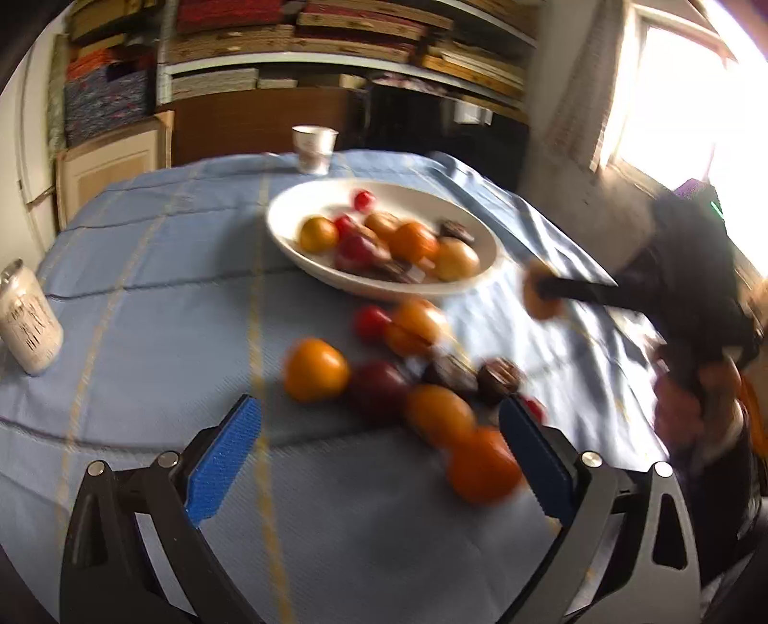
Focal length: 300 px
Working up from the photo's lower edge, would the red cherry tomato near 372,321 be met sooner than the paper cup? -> yes
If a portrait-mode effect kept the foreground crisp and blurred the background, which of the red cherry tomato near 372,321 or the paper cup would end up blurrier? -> the paper cup
